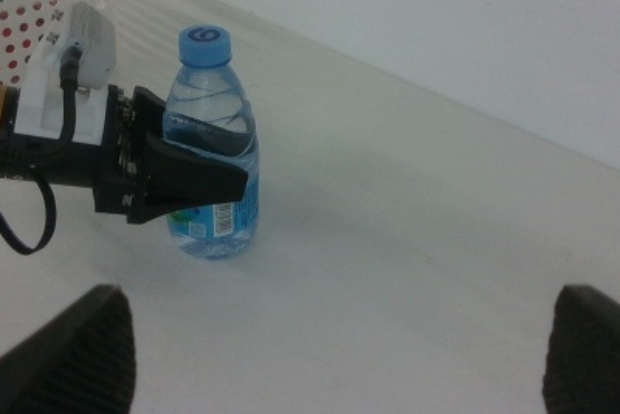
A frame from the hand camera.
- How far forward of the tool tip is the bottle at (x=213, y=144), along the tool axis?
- Approximately 31.6 cm.
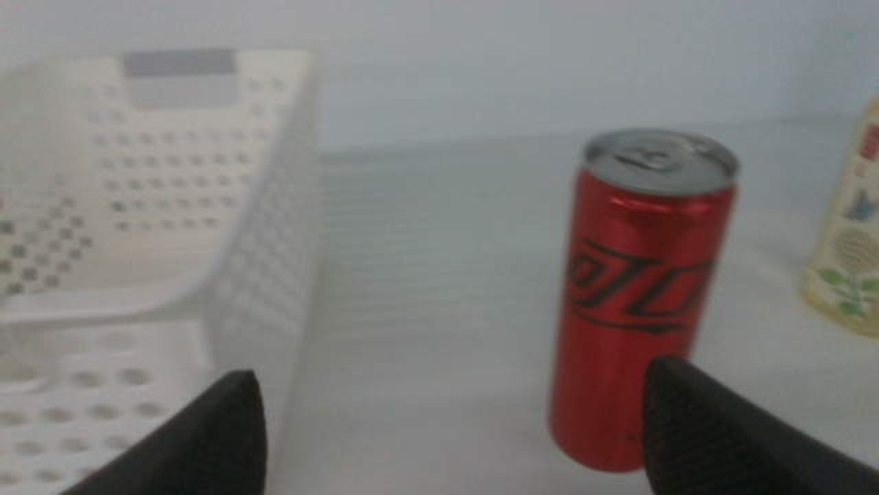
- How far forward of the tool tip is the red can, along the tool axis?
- Approximately 10.5 cm.
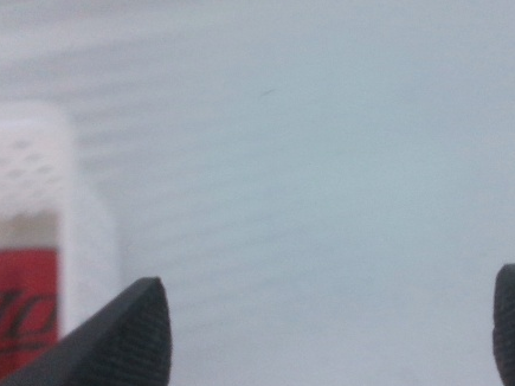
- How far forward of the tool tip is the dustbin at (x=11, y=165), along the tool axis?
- Approximately 16.8 cm.
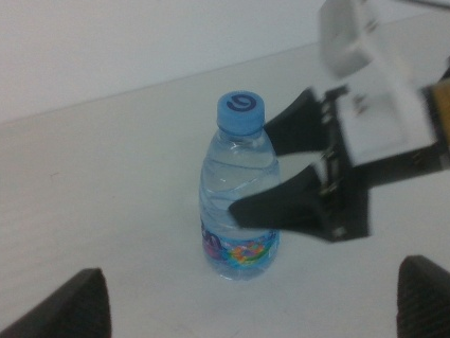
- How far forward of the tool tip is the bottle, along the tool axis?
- Approximately 21.8 cm.
